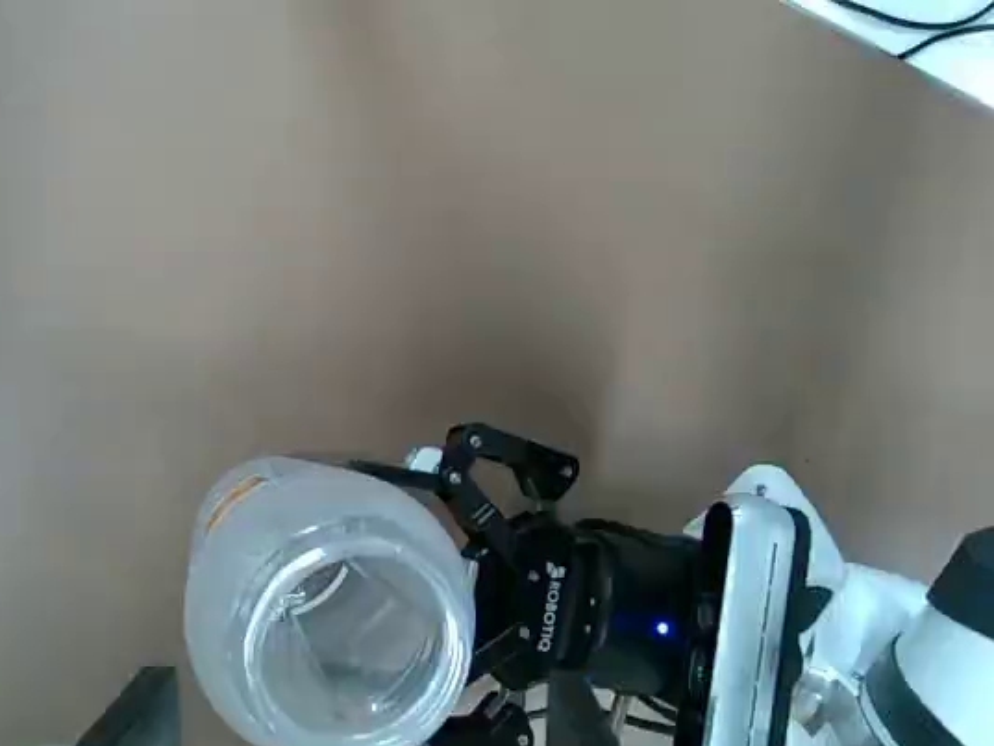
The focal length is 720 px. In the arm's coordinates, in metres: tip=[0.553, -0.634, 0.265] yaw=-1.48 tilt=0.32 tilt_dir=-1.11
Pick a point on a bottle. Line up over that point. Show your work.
Bottle: at (330, 611)
Spot straight below the gripper: (303, 598)
Gap right in the image ≈ 0.010 m
Gap up in the image ≈ -0.006 m
Image right, in the arm's axes = (cos(yaw), sin(yaw)) = (cos(-1.48), sin(-1.48)) = (0.091, -0.996)
Image up, in the arm's axes = (-sin(yaw), cos(yaw)) = (0.996, 0.091)
Move = gap right · image right + gap up · image up = 0.010 · (0.091, -0.996) + (-0.006) · (0.996, 0.091) = (-0.005, -0.011) m
Target = tip + move = (0.553, -0.634) + (-0.005, -0.011) = (0.548, -0.645) m
Length of the move = √((-0.005)² + (-0.011)²) = 0.012 m
Lined up before moving (within 0.02 m)? 0.012 < 0.02, so yes
